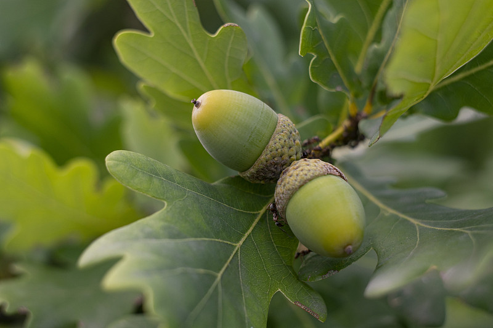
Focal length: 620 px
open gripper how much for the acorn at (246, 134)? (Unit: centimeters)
1.7 centimeters
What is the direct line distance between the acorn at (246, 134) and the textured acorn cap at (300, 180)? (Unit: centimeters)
1.6 centimeters
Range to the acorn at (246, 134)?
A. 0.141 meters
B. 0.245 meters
A
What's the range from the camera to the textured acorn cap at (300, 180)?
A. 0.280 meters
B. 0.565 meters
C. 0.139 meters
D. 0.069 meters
C
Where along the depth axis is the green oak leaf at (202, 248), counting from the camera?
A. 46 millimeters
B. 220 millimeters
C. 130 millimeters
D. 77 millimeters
C
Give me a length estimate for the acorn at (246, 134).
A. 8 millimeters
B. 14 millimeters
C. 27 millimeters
C
